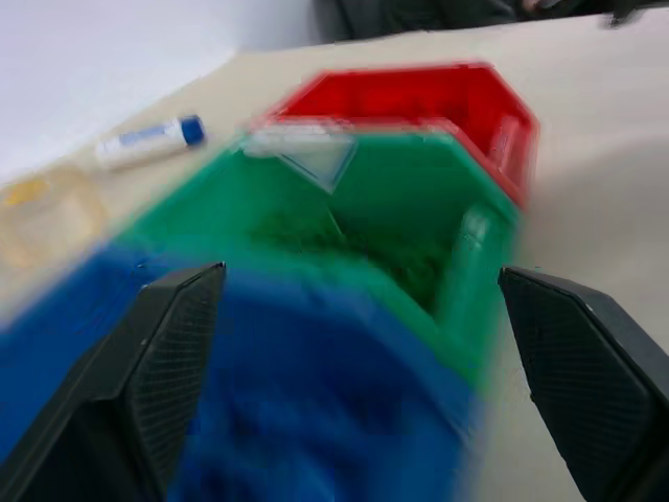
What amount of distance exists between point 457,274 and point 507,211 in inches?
2.37

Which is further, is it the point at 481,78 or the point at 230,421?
the point at 481,78

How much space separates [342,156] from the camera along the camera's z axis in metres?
0.252

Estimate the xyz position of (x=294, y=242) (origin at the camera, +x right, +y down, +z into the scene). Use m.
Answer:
(-0.025, -0.006, 0.269)

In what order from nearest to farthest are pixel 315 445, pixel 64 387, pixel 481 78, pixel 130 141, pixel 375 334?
pixel 64 387
pixel 375 334
pixel 315 445
pixel 481 78
pixel 130 141

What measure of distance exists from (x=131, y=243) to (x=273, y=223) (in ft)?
0.304

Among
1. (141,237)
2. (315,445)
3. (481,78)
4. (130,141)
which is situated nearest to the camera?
(315,445)

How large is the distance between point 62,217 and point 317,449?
1.042 ft

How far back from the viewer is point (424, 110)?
336 millimetres

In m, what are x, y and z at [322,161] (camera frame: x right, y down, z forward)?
(-0.007, -0.057, 0.260)

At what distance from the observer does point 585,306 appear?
7.0 cm

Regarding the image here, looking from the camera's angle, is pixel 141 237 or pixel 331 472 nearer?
pixel 331 472

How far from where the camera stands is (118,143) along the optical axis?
497mm

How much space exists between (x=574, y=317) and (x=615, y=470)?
0.024m

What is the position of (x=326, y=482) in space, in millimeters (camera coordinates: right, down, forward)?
(-2, 82, 145)

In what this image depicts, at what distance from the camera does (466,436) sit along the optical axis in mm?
129

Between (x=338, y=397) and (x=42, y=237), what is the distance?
336 mm

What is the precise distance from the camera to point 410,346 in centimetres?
13.4

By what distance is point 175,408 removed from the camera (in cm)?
7.1

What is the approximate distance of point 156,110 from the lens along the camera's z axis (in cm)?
67.6

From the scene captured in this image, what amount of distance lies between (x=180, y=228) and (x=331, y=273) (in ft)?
0.375

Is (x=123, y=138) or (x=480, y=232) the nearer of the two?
(x=480, y=232)

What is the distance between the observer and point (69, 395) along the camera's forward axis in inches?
2.18
